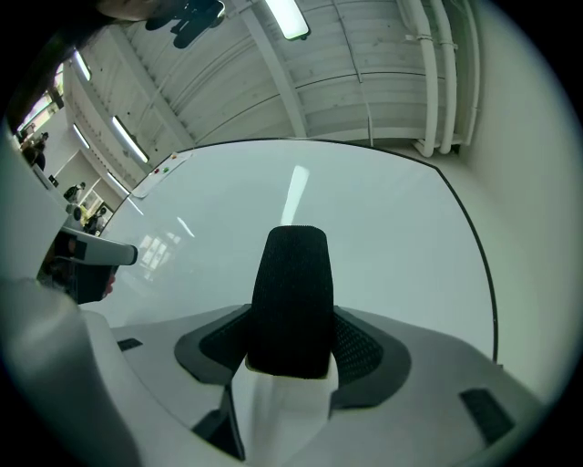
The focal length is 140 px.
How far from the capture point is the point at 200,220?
0.251 metres

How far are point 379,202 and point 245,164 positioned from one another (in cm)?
35.4

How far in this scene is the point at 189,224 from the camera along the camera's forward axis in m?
0.247

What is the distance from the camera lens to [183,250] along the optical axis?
0.708 ft

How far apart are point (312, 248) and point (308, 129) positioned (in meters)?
1.651

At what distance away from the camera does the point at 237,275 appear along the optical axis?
0.623 ft

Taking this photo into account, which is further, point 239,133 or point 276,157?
point 239,133

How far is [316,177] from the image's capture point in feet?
0.981

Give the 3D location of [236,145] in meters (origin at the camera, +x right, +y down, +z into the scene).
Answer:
(-0.213, -0.344, 0.447)

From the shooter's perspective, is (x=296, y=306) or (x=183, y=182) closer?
(x=296, y=306)

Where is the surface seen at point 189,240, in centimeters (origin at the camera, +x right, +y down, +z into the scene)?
(-19.5, 0.8, 22.6)

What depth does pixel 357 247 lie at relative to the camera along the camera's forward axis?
0.658ft

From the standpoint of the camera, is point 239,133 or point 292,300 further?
point 239,133

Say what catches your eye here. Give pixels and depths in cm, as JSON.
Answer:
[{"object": "eraser", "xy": [292, 291], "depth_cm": 9.4}]

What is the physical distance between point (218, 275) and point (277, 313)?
0.147 meters

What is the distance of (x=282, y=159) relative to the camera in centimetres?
35.5

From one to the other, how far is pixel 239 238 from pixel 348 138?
1.470 m

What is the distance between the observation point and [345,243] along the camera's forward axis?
0.206 m
